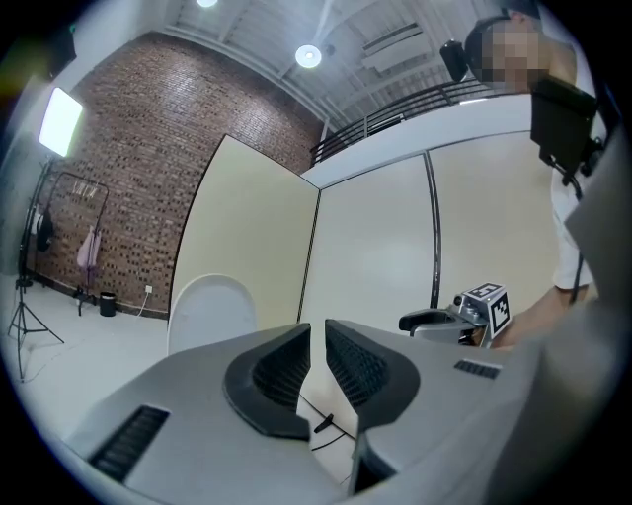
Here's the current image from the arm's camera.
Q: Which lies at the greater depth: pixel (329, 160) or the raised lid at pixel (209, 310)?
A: pixel (329, 160)
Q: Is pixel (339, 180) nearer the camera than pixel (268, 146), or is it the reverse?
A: pixel (339, 180)
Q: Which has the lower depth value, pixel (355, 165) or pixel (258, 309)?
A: pixel (258, 309)
